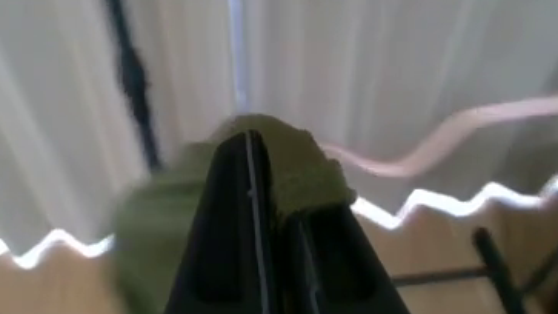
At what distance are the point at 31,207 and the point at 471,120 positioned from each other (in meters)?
1.017

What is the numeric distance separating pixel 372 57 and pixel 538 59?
0.313 meters

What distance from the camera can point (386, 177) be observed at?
1226 mm

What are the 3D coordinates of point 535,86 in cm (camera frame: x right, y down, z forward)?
(49.8, -13.7, 105.2)

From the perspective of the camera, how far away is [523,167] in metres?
1.261

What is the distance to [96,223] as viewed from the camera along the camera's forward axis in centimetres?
123.7

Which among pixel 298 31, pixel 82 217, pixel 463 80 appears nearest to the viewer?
pixel 298 31

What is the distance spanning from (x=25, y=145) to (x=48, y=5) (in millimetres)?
348

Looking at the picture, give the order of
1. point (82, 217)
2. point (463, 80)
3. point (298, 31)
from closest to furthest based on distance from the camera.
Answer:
1. point (298, 31)
2. point (463, 80)
3. point (82, 217)

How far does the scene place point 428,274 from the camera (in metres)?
1.259

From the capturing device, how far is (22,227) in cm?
120.2

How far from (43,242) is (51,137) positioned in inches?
17.39

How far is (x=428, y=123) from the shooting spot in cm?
107.1

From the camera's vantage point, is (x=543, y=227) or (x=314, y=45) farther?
(x=543, y=227)

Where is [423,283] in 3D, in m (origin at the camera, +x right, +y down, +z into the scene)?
(0.341, 0.305, 1.248)

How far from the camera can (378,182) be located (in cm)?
124.3

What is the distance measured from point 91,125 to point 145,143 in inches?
17.07

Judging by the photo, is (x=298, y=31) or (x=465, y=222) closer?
(x=298, y=31)

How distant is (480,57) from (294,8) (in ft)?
1.256

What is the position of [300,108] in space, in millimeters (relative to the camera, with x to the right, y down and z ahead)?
(37, -98, 1026)

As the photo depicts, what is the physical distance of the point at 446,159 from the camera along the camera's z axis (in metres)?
1.218

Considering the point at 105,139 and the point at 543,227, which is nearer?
the point at 105,139

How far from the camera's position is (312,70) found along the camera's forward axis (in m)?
0.945
